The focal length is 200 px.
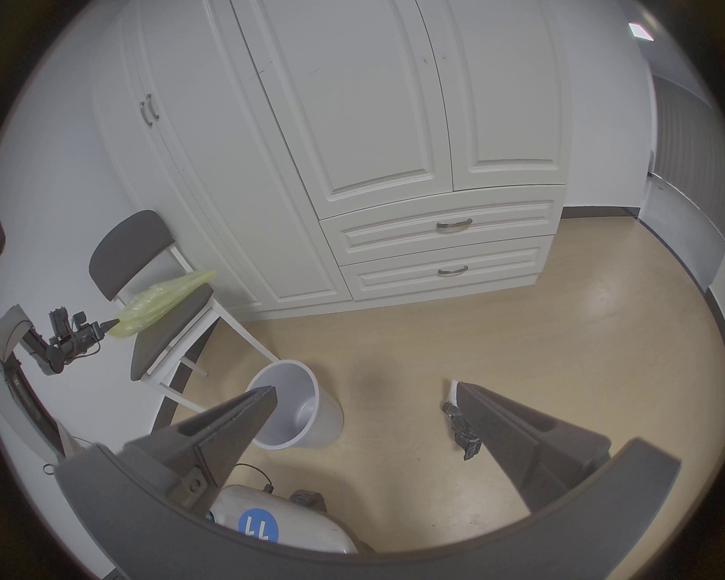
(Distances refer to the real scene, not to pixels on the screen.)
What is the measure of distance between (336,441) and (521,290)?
90.7 centimetres

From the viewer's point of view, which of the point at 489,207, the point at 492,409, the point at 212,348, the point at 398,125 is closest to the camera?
the point at 492,409

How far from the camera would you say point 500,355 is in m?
0.554

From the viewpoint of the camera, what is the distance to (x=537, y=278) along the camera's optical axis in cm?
69.9

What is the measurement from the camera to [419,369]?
0.612 m

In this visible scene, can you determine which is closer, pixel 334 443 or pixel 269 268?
pixel 334 443

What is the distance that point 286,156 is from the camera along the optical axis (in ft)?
1.413

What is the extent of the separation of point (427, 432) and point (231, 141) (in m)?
0.981

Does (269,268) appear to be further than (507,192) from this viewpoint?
Yes

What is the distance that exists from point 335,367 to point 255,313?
0.557 meters

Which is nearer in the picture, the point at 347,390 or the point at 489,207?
the point at 489,207

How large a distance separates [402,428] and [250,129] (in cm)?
92.6

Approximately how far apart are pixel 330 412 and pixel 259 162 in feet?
2.306

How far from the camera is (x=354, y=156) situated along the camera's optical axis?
0.431 metres

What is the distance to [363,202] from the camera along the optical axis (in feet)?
1.700

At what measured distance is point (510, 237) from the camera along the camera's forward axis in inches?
21.24

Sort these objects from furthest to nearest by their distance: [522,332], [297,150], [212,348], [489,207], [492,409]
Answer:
[212,348], [522,332], [489,207], [297,150], [492,409]

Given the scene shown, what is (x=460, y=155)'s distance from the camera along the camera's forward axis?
40.0 cm

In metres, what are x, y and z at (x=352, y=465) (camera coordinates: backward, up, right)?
(-0.447, -0.501, -0.027)

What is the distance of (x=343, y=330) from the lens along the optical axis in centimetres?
82.0

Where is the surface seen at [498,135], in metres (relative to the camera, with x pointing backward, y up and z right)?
(-0.343, 0.391, 0.342)

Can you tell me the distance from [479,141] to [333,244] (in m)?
0.514

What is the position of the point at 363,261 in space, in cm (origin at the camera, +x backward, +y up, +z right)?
(-66.6, 10.2, 0.3)
